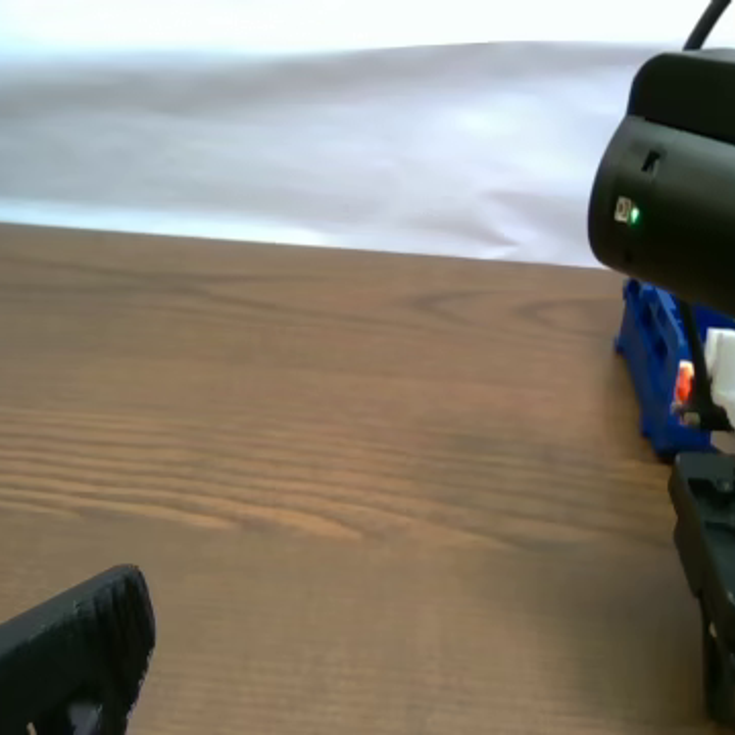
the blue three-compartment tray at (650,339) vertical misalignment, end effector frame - Down 0.09 metres
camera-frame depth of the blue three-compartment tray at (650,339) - 0.41 metres
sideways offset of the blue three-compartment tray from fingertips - Right 0.10 metres
